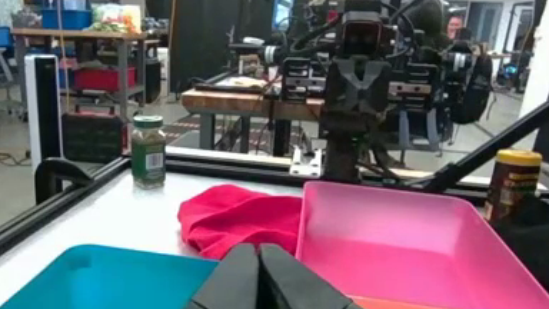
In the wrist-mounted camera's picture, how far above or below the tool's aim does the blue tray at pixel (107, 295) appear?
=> Down 17.5 cm.
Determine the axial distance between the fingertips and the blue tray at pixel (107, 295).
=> About 25.3 cm.
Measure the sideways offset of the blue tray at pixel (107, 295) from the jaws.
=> Left 10.8 cm.
